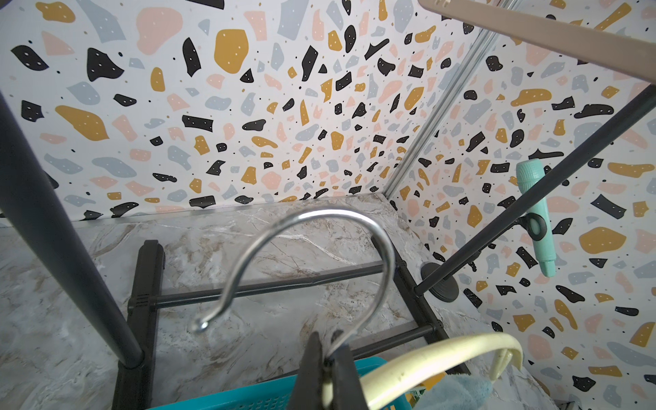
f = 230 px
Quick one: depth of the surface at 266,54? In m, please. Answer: about 0.411 metres
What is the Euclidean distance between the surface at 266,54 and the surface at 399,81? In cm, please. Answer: about 35.6 centimetres
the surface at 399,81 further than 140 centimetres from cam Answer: no
